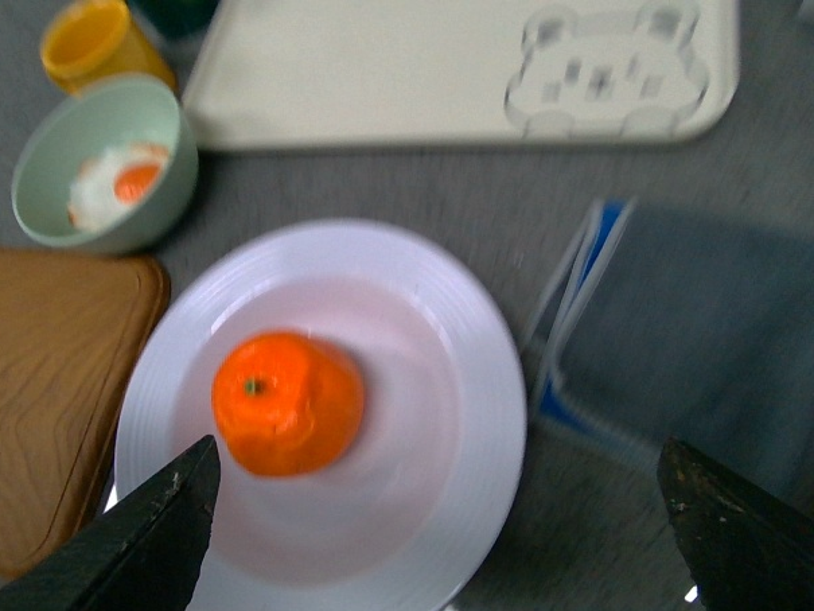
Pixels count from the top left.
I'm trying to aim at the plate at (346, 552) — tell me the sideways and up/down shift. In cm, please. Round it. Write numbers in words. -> Left three centimetres; down fifteen centimetres
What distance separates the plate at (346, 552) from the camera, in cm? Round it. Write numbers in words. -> Twenty-five centimetres
